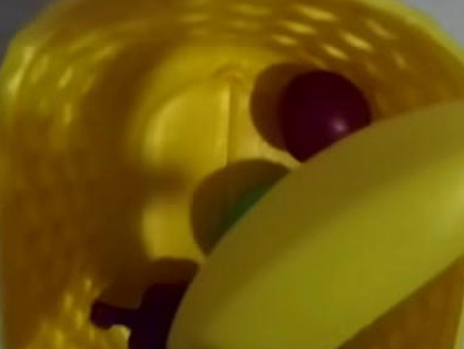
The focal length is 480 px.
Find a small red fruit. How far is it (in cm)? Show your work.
Position in the image: (323, 109)
Endpoints: (279, 130), (355, 86)
Span in the image = √((355 - 279)² + (130 - 86)²) = 88 px
Physical span ≈ 4.3 cm
Depth = focal length × physical span / span in the image = 480 × 4.3 / 88 = 23.5 cm
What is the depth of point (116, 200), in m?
0.24
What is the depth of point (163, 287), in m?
0.25
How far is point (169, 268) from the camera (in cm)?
25.5
